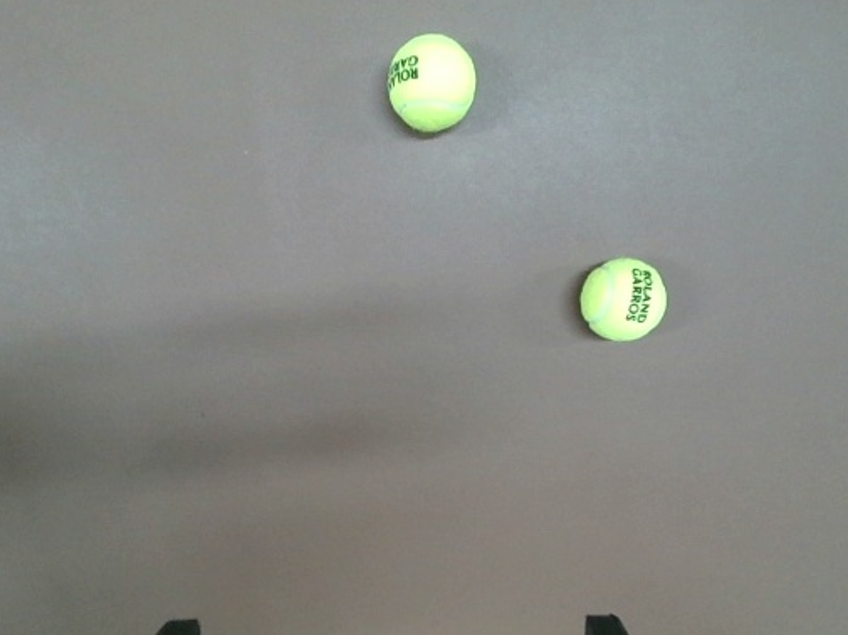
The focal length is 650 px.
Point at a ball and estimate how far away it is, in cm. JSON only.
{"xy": [430, 73], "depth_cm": 47.0}
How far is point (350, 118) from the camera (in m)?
0.54
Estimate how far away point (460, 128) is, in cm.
53.8
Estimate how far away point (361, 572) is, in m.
0.65
